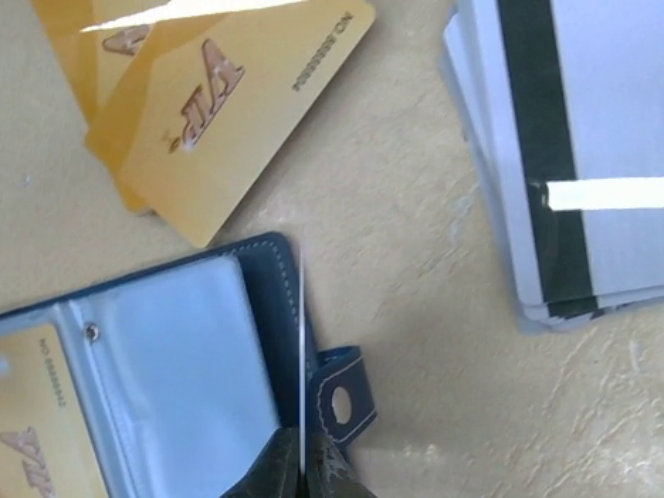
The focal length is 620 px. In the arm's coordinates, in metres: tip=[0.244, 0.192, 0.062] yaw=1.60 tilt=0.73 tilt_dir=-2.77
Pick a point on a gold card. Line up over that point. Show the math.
Gold card: at (36, 467)
Going straight down, the gripper lands at: (341, 414)
Offset right in the picture ≈ -0.116 m
Offset up in the picture ≈ -0.030 m
Picture right, in the arm's axes = (cos(yaw), sin(yaw)) = (cos(1.60), sin(1.60)) = (-0.029, 1.000)
Picture up, in the arm's axes = (-sin(yaw), cos(yaw)) = (-1.000, -0.029)
Move = offset right × picture right + offset up × picture up = -0.116 × (-0.029, 1.000) + (-0.030) × (-1.000, -0.029) = (0.033, -0.115) m
Goal = tip + move = (0.244, 0.192) + (0.033, -0.115) = (0.277, 0.077) m
Distance to move = √(0.033² + (-0.115)²) = 0.120 m
Lined up to begin with (within 0.02 m)? 0.120 ≥ 0.02, so no
